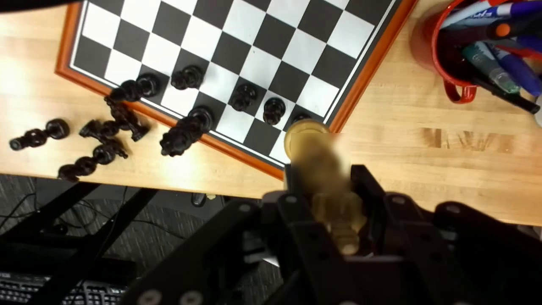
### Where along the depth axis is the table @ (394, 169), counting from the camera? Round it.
~17 in

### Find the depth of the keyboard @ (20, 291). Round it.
~34 in

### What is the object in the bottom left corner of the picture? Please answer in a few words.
A black keyboard

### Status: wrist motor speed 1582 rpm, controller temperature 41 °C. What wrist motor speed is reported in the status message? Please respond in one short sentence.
The reported wrist motor speed is 1582 rpm.

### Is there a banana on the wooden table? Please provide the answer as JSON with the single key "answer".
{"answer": "no"}

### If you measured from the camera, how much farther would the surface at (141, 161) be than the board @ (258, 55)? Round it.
~3 in

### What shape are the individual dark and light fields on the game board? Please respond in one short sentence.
The individual fields are square.

